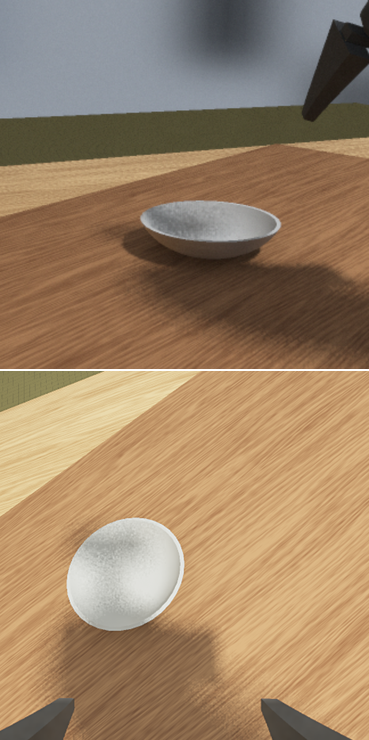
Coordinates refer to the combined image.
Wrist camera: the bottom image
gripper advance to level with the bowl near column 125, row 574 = 15.4 cm
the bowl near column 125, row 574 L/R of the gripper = Left
